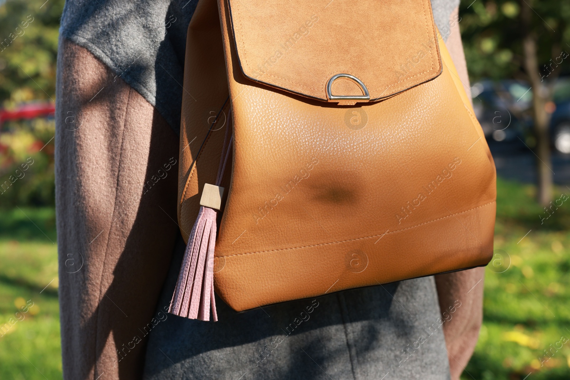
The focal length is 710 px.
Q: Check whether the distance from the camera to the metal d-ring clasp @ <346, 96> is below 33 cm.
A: no
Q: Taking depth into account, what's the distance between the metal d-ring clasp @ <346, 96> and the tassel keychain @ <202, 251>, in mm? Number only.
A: 186
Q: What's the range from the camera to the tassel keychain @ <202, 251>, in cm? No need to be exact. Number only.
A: 61
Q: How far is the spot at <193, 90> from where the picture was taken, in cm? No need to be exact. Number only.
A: 64
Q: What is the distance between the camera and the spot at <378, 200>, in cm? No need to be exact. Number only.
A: 64
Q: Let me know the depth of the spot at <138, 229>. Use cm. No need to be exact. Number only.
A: 67
